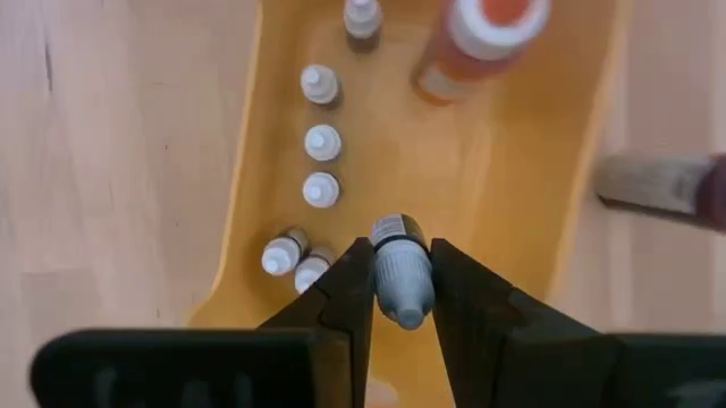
Query: A sideways reach starts at the pink-labelled bottle near (x=484, y=30) and ends at the small white-capped bottle near (x=286, y=249). Which image direction is that, left or right?
Result: left
Query: To guide a person at the camera from the pink-labelled bottle near (x=484, y=30) to the small white-capped bottle near (x=286, y=249), do I say go right or left?
Result: left
Query: Moving straight at a fixed speed, which of the small white-capped bottle near (x=286, y=249) or the pink-labelled bottle near (x=484, y=30) would take the camera fewer seconds to touch?
Result: the pink-labelled bottle
Query: If the lens is focused on the small white-capped bottle near (x=286, y=249), should I tell the photographer to turn the focus farther or nearer to sharpen the white-capped dropper bottle near (x=402, y=264)?
Result: nearer
